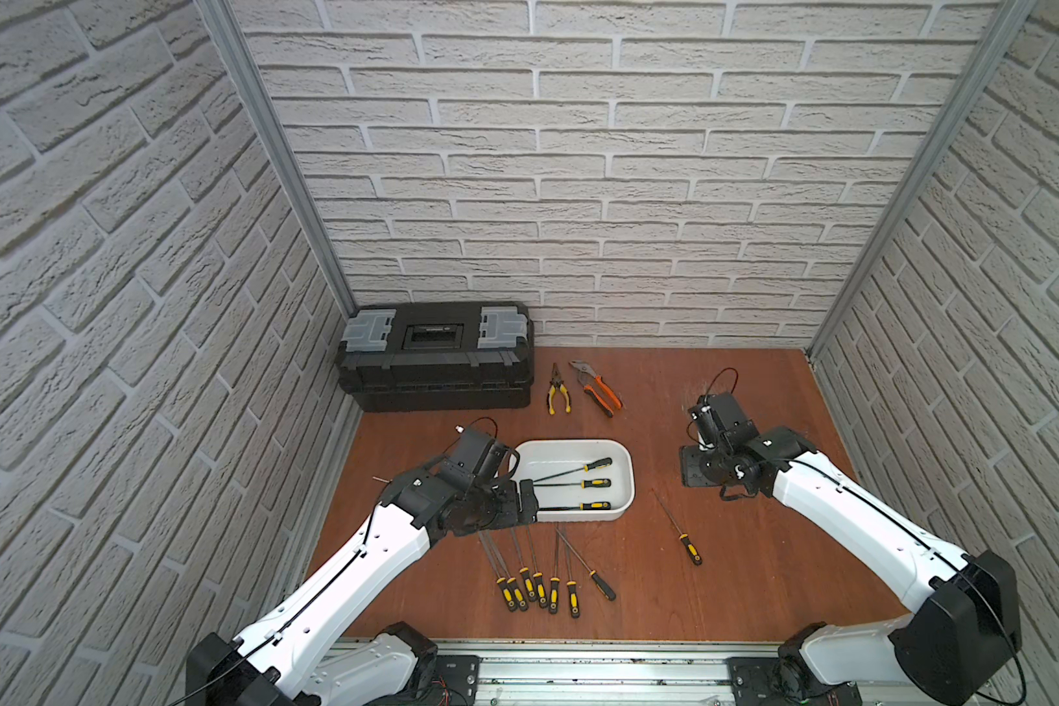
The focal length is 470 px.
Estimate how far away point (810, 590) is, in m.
0.856
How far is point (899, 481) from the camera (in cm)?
96.1
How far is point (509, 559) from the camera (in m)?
0.885
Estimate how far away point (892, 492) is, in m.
0.977
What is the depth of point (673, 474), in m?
1.000
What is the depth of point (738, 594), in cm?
85.0
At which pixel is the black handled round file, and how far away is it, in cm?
(607, 591), 84.0 cm
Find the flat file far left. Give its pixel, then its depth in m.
(504, 584), 0.850 m
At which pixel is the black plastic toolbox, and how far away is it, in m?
(478, 353), 0.979 m
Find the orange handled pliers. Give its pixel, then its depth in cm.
(588, 379), 116.0 cm
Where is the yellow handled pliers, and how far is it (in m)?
(556, 383), 1.144 m
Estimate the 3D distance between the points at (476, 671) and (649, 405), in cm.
65.1
